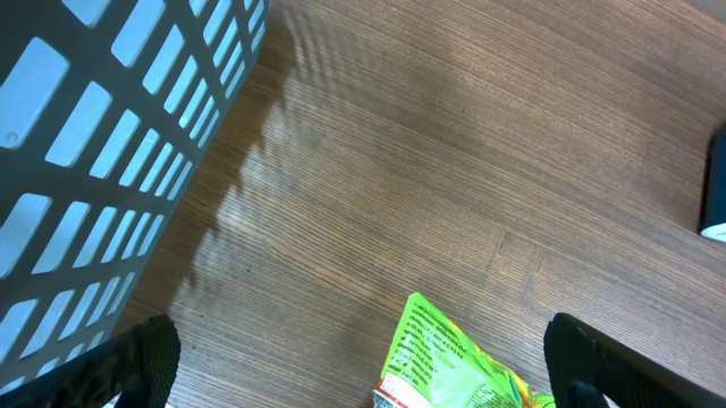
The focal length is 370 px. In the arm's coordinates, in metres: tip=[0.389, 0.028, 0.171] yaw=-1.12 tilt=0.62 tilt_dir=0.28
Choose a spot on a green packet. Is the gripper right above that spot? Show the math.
Green packet: at (439, 373)
Where the gripper would land: (333, 288)
Offset right in the picture ~ 0.072 m
Offset up in the picture ~ -0.055 m
Picture right, in the arm's axes = (cos(yaw), sin(yaw)) = (cos(-1.12), sin(-1.12)) = (0.436, -0.900)
Picture up, in the arm's axes = (-sin(yaw), cos(yaw)) = (0.900, 0.436)
Move = offset right * picture right + offset up * picture up = 0.072 * (0.436, -0.900) + (-0.055) * (0.900, 0.436) = (-0.018, -0.089) m
Target = tip + move = (0.389, 0.028) + (-0.018, -0.089) = (0.371, -0.061) m
Distance to move = sqrt((-0.018)**2 + (-0.089)**2) = 0.091 m
Lined up (within 0.02 m)? 0.091 >= 0.02, so no
